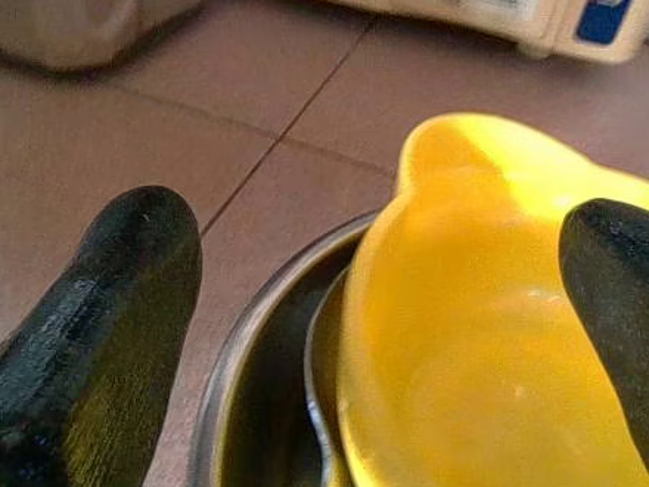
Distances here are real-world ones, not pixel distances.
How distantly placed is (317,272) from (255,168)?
0.080 m

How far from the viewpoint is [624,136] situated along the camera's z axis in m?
0.272

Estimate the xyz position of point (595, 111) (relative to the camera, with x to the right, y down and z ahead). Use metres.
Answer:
(0.134, -0.065, 0.282)

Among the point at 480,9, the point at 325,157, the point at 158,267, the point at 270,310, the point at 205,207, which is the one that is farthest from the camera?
the point at 480,9

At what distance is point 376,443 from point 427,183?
0.240ft

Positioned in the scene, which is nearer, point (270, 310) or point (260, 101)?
point (270, 310)

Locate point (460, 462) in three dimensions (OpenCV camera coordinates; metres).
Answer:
(0.033, 0.052, 0.143)

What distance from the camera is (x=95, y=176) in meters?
0.216

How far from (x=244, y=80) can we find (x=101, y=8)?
67 millimetres

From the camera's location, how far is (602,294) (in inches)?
3.57

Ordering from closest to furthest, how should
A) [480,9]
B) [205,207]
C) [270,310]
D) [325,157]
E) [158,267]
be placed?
[158,267] < [270,310] < [205,207] < [325,157] < [480,9]

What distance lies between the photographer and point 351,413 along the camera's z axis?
0.102m

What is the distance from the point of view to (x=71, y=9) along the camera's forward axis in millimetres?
219

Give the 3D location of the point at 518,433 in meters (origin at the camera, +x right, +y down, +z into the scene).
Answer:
(0.048, 0.047, 0.147)

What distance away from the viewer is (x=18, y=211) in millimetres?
200

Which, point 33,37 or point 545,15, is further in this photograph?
point 545,15

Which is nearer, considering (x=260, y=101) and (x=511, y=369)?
(x=511, y=369)

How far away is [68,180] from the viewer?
0.697 ft

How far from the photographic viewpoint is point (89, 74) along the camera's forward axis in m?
0.258

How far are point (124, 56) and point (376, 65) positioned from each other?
11.8cm

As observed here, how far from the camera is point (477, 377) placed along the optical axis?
0.154 metres

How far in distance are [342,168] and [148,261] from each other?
0.521 ft

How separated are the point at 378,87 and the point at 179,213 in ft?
0.649
